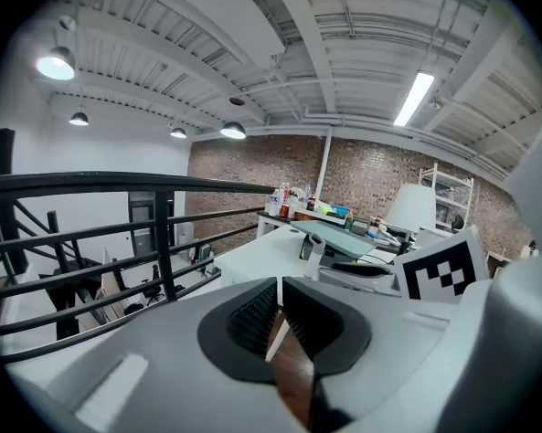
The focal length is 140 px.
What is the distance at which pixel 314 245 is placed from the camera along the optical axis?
0.265m

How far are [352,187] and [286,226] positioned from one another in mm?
2526

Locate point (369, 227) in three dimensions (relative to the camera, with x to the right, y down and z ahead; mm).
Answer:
(806, 99, 980)

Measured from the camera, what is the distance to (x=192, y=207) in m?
5.165

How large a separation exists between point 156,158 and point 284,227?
18.665ft

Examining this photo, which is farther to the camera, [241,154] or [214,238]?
[241,154]

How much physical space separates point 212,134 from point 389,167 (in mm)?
5420

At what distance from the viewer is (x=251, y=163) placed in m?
3.824

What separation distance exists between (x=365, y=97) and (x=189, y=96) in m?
4.025

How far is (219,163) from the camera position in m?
4.393

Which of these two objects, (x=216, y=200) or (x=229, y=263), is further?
(x=216, y=200)

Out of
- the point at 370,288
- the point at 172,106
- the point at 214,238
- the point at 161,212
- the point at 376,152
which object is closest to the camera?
the point at 370,288

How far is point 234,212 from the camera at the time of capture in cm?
107.0

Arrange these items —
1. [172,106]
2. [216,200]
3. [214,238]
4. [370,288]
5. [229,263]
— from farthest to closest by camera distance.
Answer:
[216,200] → [172,106] → [214,238] → [229,263] → [370,288]

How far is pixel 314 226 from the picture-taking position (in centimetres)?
63.2

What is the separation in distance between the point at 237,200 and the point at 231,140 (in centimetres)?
204.6

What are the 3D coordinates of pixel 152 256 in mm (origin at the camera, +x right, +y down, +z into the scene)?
(-615, 210, 581)

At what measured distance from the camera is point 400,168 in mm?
2112

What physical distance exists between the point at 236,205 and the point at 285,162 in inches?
75.25

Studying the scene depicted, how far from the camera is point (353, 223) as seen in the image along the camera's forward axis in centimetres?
106.1

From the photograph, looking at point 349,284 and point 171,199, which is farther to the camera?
point 171,199

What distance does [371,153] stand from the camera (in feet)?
7.812

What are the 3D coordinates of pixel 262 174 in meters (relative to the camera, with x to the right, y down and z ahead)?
(-0.232, -1.176, 3.703)
